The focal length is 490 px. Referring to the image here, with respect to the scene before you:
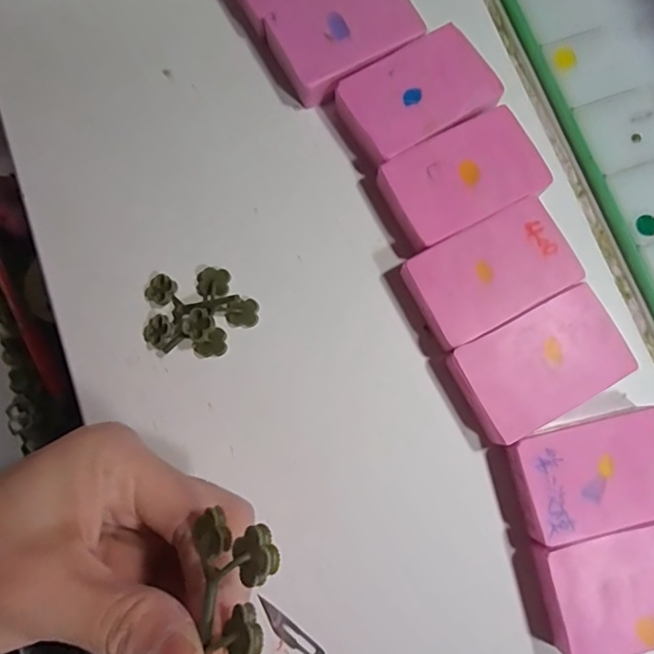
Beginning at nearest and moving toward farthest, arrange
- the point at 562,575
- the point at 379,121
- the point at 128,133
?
the point at 562,575, the point at 379,121, the point at 128,133

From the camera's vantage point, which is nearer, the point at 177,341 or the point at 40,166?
the point at 177,341

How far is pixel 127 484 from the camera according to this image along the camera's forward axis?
0.15 m

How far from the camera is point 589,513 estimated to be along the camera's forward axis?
0.641 feet

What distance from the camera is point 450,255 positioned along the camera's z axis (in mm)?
216

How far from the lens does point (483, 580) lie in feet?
0.75

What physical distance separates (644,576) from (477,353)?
110 mm

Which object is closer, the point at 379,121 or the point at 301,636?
the point at 301,636

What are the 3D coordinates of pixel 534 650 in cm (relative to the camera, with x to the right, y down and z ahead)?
(8.7, 13.6, 20.2)

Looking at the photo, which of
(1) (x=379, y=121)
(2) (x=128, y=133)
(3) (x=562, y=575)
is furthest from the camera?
(2) (x=128, y=133)

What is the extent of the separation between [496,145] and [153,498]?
0.667 ft

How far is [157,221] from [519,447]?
8.02 inches

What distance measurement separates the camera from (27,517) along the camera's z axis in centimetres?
14.0

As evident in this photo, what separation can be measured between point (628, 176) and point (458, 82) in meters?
0.09

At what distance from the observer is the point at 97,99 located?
0.817 ft

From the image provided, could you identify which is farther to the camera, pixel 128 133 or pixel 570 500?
pixel 128 133

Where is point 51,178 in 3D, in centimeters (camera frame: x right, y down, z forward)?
(-13.4, -7.2, 24.5)

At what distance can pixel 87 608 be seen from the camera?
0.13m

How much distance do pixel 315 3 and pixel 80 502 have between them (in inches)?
9.24

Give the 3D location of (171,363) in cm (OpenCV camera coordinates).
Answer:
(-7.0, 1.7, 22.6)

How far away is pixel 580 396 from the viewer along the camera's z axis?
0.20 meters

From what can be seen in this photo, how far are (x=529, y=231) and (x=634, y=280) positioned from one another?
0.07m

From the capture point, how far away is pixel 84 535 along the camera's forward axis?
0.469ft
